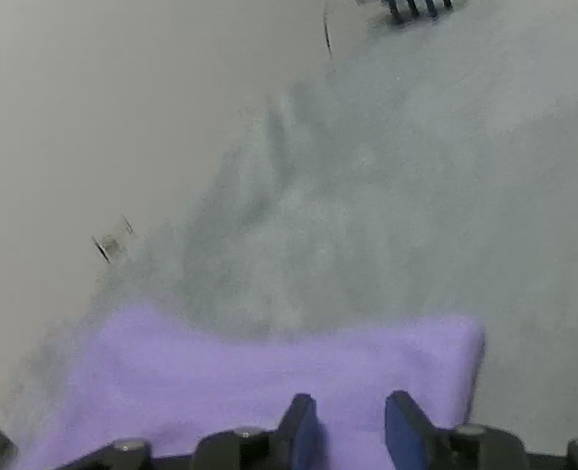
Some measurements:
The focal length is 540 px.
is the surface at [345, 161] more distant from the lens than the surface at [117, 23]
no

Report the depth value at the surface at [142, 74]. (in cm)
around 115.8 cm

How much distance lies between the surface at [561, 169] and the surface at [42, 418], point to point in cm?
around 32.1 cm

